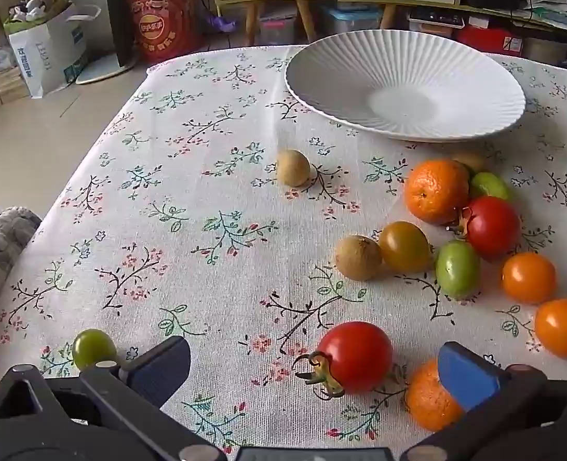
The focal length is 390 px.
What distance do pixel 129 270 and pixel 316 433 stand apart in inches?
6.24

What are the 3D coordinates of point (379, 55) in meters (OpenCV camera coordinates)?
(0.096, -0.181, 0.361)

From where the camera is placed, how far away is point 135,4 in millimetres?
1119

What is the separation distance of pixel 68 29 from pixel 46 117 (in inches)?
14.63

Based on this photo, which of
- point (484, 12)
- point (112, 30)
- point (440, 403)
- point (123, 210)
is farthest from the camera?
point (112, 30)

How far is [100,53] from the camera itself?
55.63 inches

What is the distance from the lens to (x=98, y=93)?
120.0cm

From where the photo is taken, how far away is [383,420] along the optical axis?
0.166 m

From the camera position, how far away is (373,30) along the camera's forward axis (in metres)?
0.367

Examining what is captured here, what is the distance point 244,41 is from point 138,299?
4.086 feet

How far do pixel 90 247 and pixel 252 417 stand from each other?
17.5 cm

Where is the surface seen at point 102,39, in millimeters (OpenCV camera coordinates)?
(-780, -814, 1370)

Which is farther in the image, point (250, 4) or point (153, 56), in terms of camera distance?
point (153, 56)

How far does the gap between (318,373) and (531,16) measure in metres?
1.334

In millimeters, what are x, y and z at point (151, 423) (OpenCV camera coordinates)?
(-28, 39, 69)

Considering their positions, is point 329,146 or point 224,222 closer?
point 224,222

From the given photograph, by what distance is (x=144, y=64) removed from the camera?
1.299m

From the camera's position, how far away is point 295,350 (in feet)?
0.647

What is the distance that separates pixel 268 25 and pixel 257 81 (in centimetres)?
94.9

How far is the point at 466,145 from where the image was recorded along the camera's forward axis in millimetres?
292

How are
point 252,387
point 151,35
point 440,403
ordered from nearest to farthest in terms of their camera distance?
point 440,403, point 252,387, point 151,35

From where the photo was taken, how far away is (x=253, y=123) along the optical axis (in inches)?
13.34

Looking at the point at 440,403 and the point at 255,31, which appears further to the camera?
the point at 255,31
